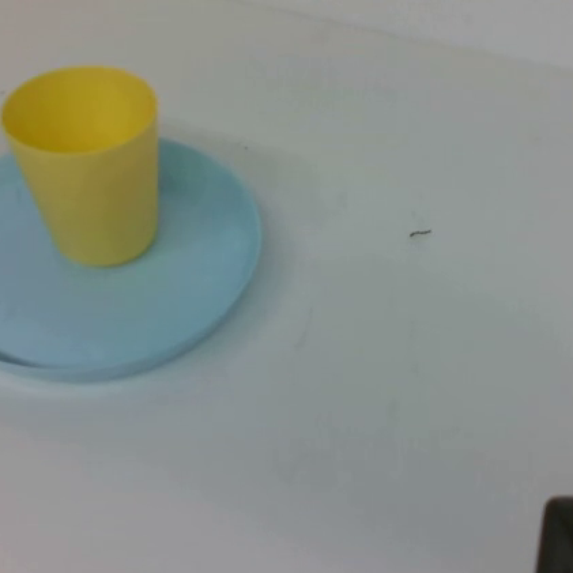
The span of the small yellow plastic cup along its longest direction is 4 inches.
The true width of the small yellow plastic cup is 3 inches.
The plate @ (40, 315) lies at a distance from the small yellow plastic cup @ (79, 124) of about 4 inches.
